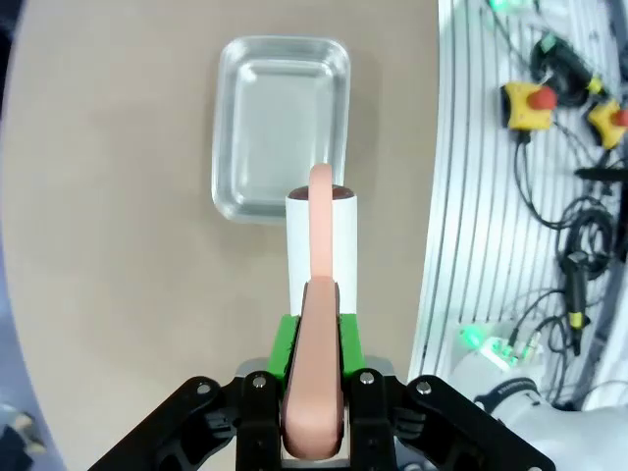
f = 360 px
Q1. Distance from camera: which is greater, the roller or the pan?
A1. Of the roller and the pan, the camera is farther from the pan.

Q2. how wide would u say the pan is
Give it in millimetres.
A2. From the image, the width of the pan is estimated at 130 mm.

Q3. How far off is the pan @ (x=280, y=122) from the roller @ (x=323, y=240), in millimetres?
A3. The pan lies at a distance from the roller of about 206 mm.

